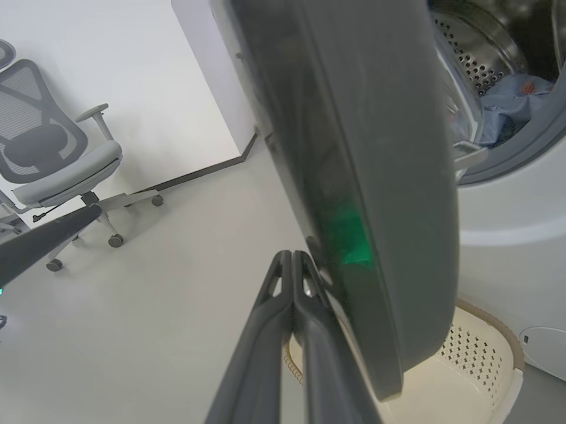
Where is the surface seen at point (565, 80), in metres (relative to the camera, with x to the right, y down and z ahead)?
(0.214, -0.100, 0.207)

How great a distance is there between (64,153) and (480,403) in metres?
2.000

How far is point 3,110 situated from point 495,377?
2.183m

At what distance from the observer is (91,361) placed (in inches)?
27.29

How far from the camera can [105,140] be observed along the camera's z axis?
1.633 m

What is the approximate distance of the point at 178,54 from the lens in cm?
148.0

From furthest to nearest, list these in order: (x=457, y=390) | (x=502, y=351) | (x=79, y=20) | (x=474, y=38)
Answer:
(x=79, y=20), (x=474, y=38), (x=457, y=390), (x=502, y=351)

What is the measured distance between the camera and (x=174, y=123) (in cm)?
167.4

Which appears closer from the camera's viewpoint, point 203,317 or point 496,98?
point 496,98

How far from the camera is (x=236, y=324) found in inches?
25.26

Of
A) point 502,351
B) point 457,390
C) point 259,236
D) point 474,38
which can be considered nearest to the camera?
point 502,351

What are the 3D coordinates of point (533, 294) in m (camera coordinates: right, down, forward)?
(0.279, 0.092, 0.312)

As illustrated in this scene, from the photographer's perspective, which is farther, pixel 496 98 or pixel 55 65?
pixel 55 65

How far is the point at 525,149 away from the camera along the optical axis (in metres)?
0.257

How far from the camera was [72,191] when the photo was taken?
133.0cm

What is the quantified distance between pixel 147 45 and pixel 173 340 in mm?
1472

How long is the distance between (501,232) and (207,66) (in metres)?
1.646

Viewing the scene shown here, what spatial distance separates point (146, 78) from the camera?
5.074 feet

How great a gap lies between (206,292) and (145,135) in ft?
4.319

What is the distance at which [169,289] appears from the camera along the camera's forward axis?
0.834m

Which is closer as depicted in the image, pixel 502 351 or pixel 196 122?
pixel 502 351

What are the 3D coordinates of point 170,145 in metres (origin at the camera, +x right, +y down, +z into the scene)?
(-0.680, -0.403, 1.745)

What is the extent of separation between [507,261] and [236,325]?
0.518 m
